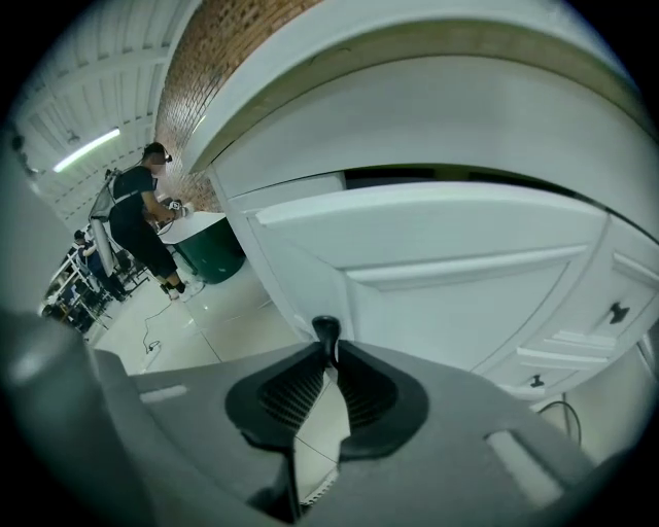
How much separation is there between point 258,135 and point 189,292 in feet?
5.469

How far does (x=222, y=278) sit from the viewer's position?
50.28 inches

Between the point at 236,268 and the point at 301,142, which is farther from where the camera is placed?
the point at 236,268

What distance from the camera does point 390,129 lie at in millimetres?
103

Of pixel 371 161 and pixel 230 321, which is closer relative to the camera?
pixel 371 161

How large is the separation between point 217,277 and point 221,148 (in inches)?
54.22

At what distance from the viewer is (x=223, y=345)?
0.739 metres

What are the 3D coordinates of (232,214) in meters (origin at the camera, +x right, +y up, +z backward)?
(-0.241, 0.122, -0.336)

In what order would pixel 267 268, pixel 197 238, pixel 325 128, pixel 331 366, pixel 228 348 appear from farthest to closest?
pixel 197 238 → pixel 228 348 → pixel 267 268 → pixel 325 128 → pixel 331 366

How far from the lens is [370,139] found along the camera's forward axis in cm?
11.8

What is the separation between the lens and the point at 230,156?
21.8 centimetres

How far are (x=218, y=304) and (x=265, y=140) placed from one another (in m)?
1.225

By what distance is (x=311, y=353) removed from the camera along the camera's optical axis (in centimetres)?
8.9

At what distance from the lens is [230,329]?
0.821 m

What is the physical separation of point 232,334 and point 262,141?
3.236 feet

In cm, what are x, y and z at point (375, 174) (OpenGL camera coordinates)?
(4.6, 9.2, -14.2)

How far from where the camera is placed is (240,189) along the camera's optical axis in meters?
0.264
